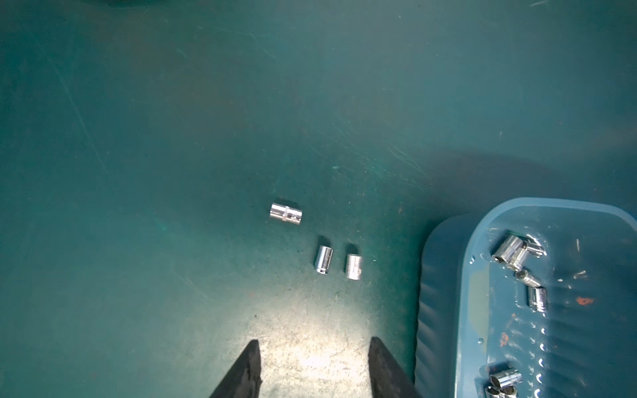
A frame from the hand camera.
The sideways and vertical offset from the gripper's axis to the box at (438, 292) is 91 mm to the right and 41 mm down.
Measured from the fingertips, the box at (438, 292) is 116 mm away.
